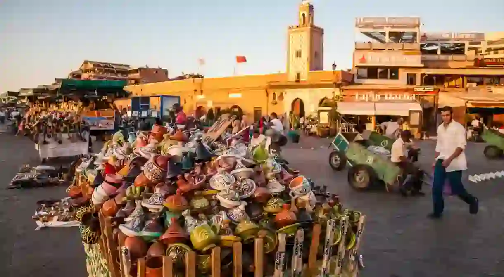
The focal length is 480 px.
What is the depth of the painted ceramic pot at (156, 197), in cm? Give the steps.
Opposite edges: (166, 183), (145, 207)
Actual span ≈ 20.7 cm
Apparent span = √((166 − 145)² + (207 − 183)²) = 32 px
Depth = focal length × actual span / apparent span = 480 × 20.7 / 32 = 310.5 cm
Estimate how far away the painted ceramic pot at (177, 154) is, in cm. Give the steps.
Opposite edges: (167, 148), (182, 157)
Actual span ≈ 13.9 cm
Apparent span = √((182 − 167)² + (157 − 148)²) = 17 px
Depth = focal length × actual span / apparent span = 480 × 13.9 / 17 = 392.5 cm
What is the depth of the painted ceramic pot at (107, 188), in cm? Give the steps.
Opposite edges: (100, 184), (115, 193)
Actual span ≈ 12.8 cm
Apparent span = √((115 − 100)² + (193 − 184)²) = 17 px
Depth = focal length × actual span / apparent span = 480 × 12.8 / 17 = 361.4 cm
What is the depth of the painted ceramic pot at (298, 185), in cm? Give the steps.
Opposite edges: (288, 185), (311, 185)
Actual span ≈ 15.9 cm
Apparent span = 311 − 288 = 23 px
Depth = focal length × actual span / apparent span = 480 × 15.9 / 23 = 331.8 cm
